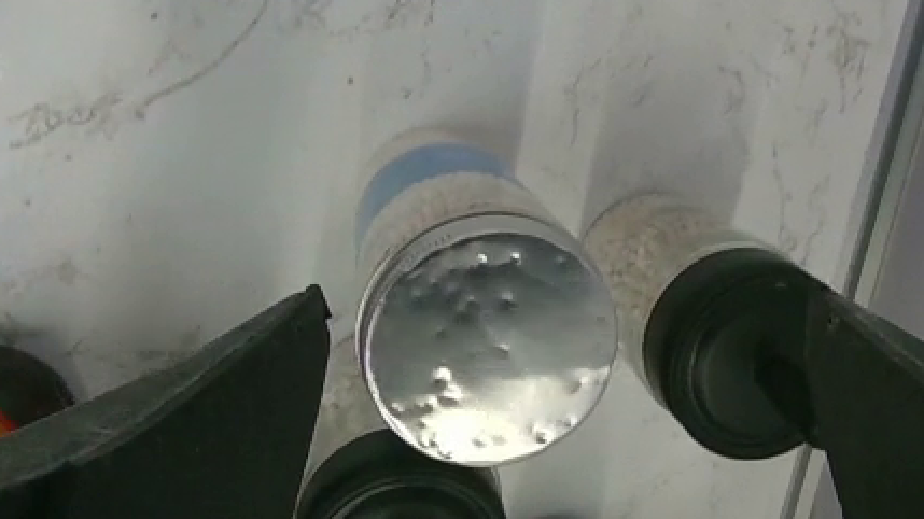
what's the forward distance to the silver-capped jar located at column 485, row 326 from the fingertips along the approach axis Still 16 millimeters.
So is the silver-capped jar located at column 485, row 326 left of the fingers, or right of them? Easy: left.
